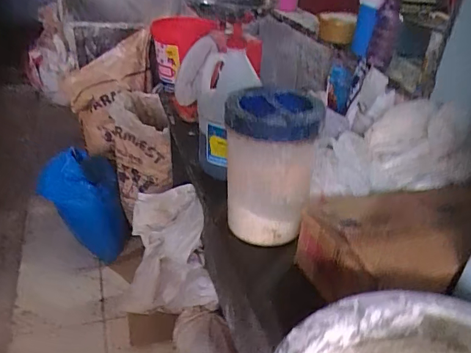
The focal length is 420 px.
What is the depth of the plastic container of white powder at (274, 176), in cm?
73.8
